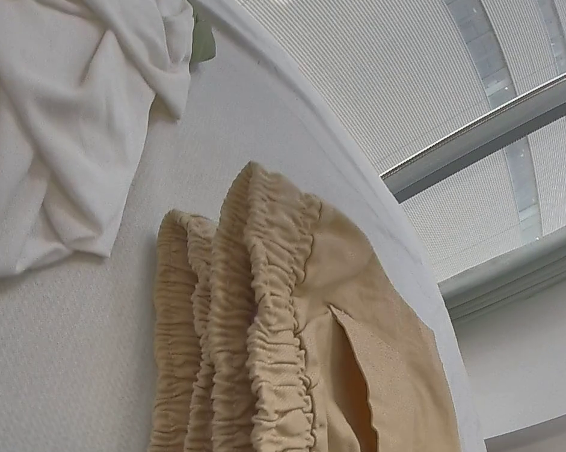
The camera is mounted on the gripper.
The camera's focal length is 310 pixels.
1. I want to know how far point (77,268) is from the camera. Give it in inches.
3.7 in.
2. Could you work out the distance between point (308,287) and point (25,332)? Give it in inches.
3.8 in.
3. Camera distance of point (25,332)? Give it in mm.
68 mm.
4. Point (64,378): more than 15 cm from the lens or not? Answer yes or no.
No.
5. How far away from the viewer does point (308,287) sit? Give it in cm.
11.7 cm.
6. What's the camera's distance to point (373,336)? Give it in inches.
7.5 in.
